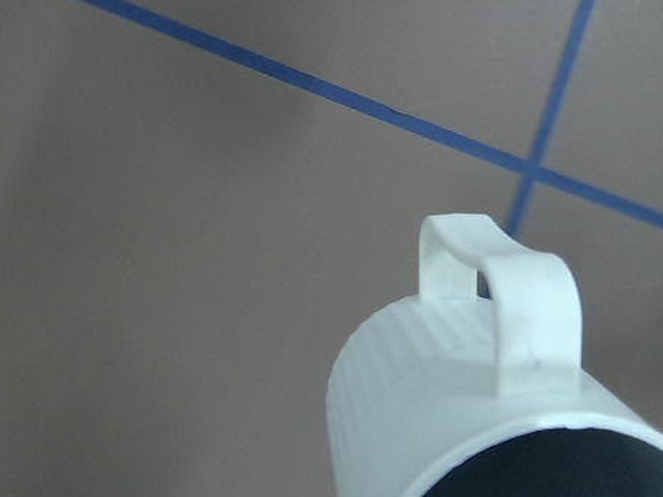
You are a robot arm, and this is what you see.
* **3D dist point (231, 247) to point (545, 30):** 0.25 meters
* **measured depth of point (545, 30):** 0.45 meters
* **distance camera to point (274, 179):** 0.44 meters
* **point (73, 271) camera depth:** 0.42 meters
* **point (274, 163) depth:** 0.43 meters
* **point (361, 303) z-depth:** 0.45 meters
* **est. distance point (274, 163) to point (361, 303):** 0.11 meters
